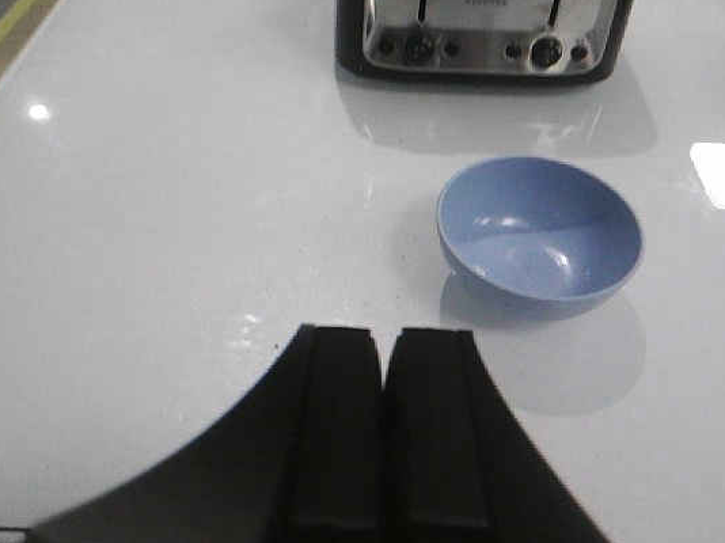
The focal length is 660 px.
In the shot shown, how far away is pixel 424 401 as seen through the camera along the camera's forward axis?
0.311 ft

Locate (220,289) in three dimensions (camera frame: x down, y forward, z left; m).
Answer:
(0.012, 0.460, 0.097)

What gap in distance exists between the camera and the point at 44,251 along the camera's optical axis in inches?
18.95

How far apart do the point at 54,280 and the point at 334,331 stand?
1.329 ft

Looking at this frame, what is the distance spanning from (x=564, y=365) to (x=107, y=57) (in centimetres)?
50.7

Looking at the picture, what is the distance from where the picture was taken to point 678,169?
55.1 cm

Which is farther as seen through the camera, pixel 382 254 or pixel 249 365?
pixel 382 254

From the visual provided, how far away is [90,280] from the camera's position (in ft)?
1.53

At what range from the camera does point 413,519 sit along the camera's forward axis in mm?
74

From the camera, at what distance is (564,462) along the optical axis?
38.2cm

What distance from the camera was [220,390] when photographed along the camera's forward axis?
1.344ft

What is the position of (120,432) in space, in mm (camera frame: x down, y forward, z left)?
(90, 392, 137)

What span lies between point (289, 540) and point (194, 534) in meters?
0.01

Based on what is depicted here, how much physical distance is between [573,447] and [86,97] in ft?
1.63

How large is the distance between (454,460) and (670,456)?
1.162ft

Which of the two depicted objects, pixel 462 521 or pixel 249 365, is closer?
pixel 462 521

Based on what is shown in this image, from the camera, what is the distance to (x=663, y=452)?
0.39 m

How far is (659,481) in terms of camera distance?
14.81 inches

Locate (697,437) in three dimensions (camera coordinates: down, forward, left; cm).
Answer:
(9.7, 39.3, -19.6)

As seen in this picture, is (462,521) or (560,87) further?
(560,87)

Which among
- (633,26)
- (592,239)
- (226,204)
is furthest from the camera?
(633,26)

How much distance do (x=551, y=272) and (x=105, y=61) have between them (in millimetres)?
463

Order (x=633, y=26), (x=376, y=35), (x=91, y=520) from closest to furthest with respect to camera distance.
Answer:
(x=91, y=520), (x=376, y=35), (x=633, y=26)
